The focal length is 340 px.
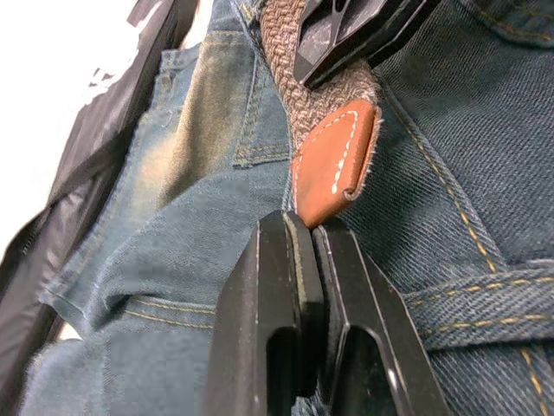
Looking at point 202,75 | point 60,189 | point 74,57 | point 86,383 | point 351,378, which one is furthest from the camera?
point 74,57

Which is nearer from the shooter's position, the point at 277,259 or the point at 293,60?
the point at 277,259

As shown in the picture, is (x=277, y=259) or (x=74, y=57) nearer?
(x=277, y=259)

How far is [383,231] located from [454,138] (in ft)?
0.122

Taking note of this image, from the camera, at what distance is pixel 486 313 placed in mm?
72

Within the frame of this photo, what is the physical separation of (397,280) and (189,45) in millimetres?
320

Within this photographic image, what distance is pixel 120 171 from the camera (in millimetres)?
287

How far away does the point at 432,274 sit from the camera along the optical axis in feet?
0.287

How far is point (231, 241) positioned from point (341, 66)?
0.084m

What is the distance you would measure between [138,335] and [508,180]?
149 millimetres

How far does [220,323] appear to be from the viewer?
0.199 feet

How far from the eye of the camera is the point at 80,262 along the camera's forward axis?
0.816 ft

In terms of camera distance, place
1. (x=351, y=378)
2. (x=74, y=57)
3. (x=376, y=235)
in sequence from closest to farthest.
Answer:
(x=351, y=378) → (x=376, y=235) → (x=74, y=57)

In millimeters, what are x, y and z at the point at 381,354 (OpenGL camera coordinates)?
(17, -23, -54)

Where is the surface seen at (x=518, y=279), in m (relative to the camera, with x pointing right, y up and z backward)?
(0.052, -0.015, -0.072)

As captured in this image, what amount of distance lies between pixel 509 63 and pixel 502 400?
101 millimetres

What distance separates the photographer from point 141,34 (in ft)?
1.257

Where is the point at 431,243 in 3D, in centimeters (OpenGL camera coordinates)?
(4.2, -1.0, -9.2)

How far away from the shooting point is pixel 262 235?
2.83 inches

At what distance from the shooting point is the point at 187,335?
13.9 cm

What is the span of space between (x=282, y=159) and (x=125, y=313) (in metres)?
0.102

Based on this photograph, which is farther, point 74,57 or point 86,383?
point 74,57

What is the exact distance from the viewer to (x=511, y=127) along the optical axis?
3.89 inches
